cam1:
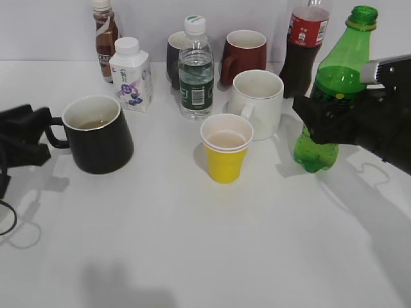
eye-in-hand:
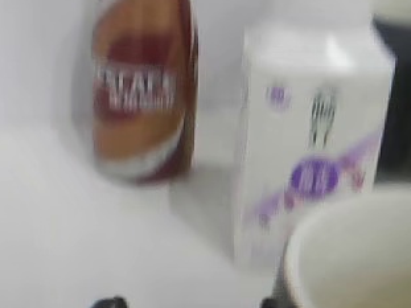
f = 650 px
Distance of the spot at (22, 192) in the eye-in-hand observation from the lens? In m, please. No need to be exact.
About 0.33 m.

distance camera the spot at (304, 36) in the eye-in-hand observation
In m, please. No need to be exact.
About 0.25 m.

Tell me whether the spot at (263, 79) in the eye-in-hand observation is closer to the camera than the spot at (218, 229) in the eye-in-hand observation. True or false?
True.

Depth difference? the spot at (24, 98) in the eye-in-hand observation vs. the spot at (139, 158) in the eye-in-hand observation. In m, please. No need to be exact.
About 0.06 m.

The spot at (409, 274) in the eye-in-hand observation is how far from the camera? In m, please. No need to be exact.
About 0.18 m.

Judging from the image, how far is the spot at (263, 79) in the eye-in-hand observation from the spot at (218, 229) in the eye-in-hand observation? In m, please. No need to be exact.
About 0.09 m.

